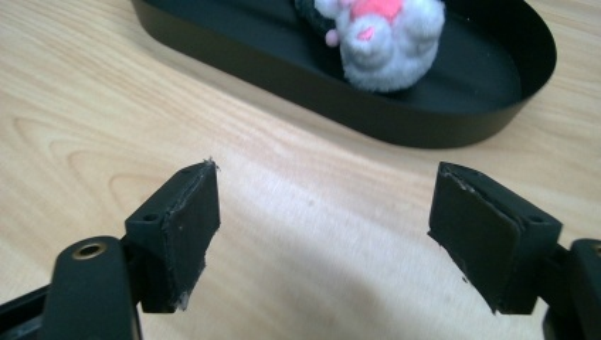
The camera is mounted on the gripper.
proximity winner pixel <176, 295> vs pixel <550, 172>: pixel <176, 295>
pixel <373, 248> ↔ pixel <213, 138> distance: 0.102 m
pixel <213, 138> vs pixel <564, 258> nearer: pixel <564, 258>
